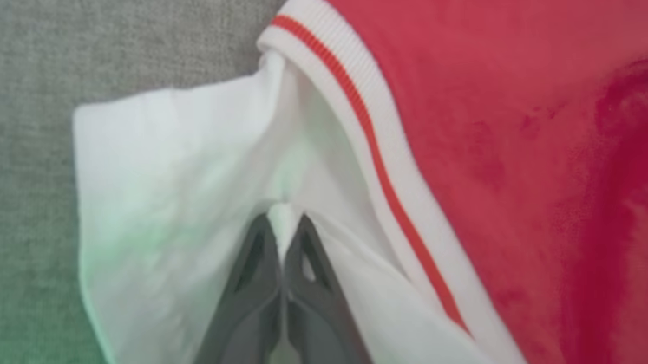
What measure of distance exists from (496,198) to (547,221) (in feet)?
0.069

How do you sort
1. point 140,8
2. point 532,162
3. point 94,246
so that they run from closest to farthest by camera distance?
point 94,246
point 140,8
point 532,162

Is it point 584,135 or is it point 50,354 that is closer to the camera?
point 50,354

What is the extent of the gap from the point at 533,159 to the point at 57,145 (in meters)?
0.133

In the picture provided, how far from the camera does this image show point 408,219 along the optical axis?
112 mm

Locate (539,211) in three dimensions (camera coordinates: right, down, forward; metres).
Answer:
(0.065, 0.009, 0.135)

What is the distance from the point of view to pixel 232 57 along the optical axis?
10.7cm

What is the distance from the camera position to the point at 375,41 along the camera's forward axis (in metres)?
0.115

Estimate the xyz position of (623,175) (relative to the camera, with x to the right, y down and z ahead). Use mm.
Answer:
(101, -2, 150)

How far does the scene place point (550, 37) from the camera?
148mm

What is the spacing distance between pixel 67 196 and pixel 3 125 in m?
0.021

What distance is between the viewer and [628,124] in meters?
0.155

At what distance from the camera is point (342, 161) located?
108 millimetres

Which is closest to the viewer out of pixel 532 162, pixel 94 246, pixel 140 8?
pixel 94 246

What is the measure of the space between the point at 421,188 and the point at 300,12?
56mm

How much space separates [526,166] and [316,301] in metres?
0.091

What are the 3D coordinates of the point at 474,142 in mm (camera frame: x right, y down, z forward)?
(44, -12, 128)

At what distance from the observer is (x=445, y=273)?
114 millimetres

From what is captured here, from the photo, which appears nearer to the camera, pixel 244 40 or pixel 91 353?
pixel 91 353

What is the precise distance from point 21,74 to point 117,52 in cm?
2.1

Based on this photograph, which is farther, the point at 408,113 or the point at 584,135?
the point at 584,135

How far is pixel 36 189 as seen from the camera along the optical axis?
0.085 m

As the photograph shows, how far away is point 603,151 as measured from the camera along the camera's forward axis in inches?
5.92
